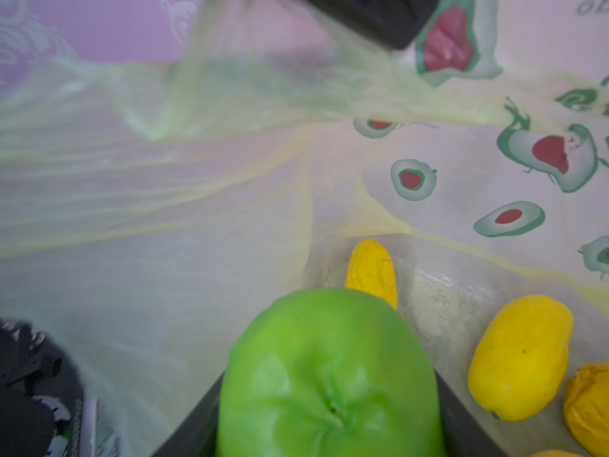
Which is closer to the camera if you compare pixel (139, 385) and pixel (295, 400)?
Closer: pixel (295, 400)

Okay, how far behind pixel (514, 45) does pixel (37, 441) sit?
Depth difference is 119 millimeters.

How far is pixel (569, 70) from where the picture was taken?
Looks like 68 millimeters.

